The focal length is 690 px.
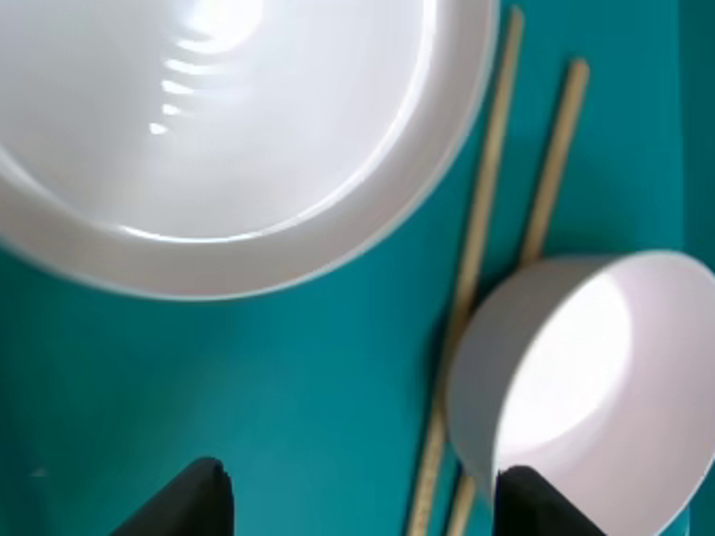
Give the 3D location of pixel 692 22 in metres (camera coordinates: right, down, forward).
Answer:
(0.136, -0.100, 0.275)

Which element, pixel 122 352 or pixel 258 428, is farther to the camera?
pixel 258 428

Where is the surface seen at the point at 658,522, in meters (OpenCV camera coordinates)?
(0.120, 0.101, 0.275)

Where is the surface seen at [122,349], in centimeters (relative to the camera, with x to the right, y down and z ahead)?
(-7.8, 2.7, 23.2)

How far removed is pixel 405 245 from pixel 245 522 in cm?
12.0

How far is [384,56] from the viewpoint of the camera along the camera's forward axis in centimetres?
23.6

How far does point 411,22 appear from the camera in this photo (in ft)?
0.774

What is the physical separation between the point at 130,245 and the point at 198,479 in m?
0.148

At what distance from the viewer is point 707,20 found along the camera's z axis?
0.272 m

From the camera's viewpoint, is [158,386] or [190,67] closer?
[190,67]

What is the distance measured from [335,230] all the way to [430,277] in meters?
0.048

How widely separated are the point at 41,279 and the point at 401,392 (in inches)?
5.34

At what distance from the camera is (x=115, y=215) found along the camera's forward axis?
0.218m

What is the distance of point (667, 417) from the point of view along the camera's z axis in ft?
0.937

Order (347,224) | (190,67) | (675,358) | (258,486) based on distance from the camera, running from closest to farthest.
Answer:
(190,67) → (347,224) → (258,486) → (675,358)

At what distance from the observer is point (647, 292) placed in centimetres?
27.3

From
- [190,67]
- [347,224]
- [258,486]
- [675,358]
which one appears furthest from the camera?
[675,358]

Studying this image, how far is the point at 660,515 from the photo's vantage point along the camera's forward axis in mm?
276

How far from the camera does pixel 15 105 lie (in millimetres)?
202

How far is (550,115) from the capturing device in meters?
0.267

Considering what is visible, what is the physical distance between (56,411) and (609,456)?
0.219 m

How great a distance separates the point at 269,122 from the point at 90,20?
0.062 meters

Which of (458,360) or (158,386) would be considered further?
(458,360)
